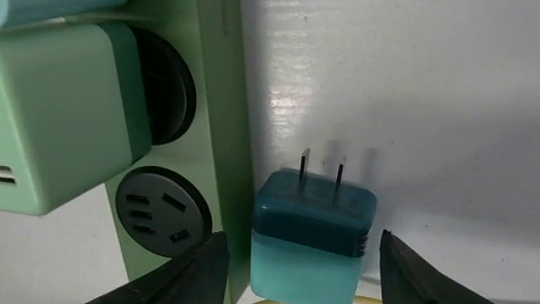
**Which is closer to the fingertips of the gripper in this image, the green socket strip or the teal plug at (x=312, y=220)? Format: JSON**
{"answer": "teal plug"}

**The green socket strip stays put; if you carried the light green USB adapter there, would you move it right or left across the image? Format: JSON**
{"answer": "right"}

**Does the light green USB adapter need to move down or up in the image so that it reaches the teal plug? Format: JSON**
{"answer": "down"}

